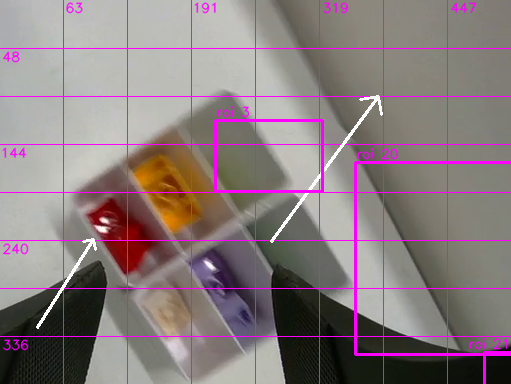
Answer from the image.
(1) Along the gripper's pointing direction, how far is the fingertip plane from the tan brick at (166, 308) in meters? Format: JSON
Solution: {"value_m": 0.084}
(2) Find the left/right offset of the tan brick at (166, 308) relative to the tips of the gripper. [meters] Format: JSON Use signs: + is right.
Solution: {"right_m": -0.028}
